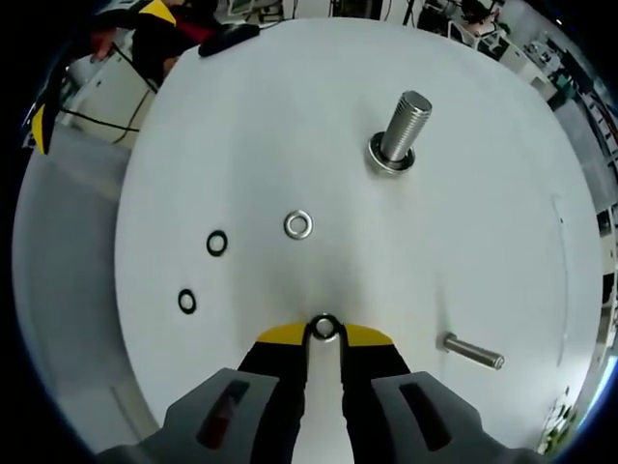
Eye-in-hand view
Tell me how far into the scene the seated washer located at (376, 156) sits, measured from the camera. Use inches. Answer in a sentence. Measured from the camera, the seated washer located at (376, 156) is 5.1 inches away.
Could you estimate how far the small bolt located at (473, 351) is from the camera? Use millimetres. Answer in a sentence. The distance from the camera to the small bolt located at (473, 351) is 82 millimetres.
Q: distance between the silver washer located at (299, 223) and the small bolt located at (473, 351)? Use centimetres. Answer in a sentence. The segment joining the silver washer located at (299, 223) and the small bolt located at (473, 351) has a length of 14.3 centimetres.
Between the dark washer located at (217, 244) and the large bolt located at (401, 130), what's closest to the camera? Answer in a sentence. Looking at the dark washer located at (217, 244) and the large bolt located at (401, 130), the camera sits closer to the large bolt.
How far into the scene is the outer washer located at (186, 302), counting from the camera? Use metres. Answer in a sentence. From where the picture was taken, the outer washer located at (186, 302) is about 0.126 metres away.
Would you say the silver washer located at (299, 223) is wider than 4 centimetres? No.
